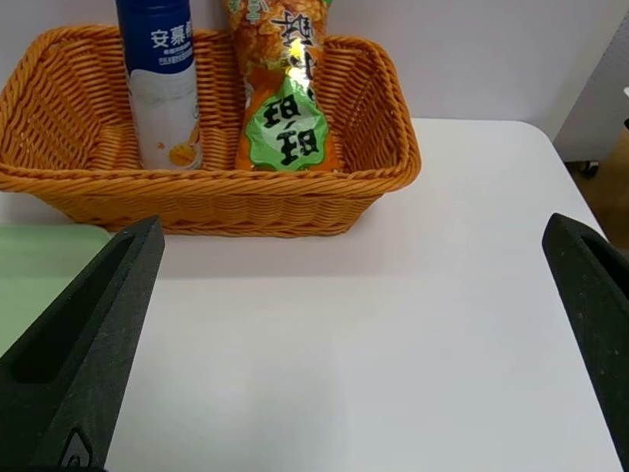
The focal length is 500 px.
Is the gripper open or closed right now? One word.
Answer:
Open
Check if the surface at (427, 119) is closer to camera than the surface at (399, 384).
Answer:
no
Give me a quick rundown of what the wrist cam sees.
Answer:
A white table with an orange-brown woven basket near the back, holding a blue and white container and an orange and green snack bag. Part of a light green item shows at the left edge. Dark gripper fingers are visible on both sides, with clear table between them.
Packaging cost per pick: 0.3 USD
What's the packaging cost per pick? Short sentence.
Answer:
The packaging cost is 0.3 USD per pick.
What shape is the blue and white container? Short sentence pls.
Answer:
It's a tall cylinder.
